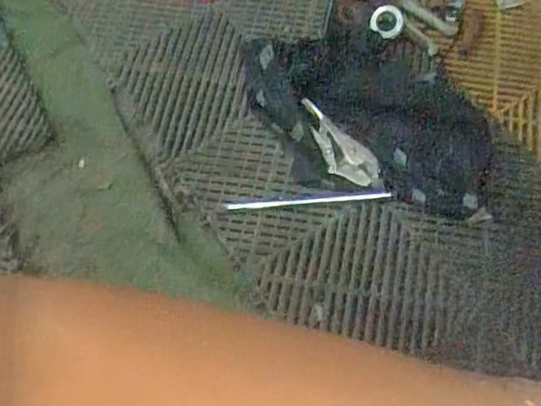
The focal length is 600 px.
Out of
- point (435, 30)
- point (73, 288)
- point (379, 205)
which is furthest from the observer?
point (435, 30)

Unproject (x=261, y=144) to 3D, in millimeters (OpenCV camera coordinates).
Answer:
(-12, -78, 802)

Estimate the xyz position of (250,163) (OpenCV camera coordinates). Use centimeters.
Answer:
(-2.6, -5.2, 79.8)

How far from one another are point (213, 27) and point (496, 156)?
444 millimetres

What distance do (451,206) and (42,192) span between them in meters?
0.546

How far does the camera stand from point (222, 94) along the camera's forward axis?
841 mm

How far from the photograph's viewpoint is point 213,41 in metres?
0.878

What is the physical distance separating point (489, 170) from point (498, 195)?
0.117 ft

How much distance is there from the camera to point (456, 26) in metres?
0.854

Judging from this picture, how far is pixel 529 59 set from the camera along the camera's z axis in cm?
83.7

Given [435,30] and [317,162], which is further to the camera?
[435,30]

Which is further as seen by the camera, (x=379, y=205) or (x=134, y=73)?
(x=134, y=73)

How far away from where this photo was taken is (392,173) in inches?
29.69

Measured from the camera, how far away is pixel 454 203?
28.73 inches

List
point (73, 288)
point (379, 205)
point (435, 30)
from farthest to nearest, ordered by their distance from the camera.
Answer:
point (435, 30), point (379, 205), point (73, 288)

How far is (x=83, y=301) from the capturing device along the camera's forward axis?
0.847 ft

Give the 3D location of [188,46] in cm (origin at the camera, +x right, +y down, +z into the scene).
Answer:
(-12.1, -23.0, 89.1)

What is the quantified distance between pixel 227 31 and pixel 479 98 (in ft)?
1.232

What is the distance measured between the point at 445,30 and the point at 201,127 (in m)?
0.379

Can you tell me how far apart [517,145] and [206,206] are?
1.373 ft

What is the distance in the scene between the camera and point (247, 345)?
0.828 ft

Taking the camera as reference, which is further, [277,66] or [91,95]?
[91,95]

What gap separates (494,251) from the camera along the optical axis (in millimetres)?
711
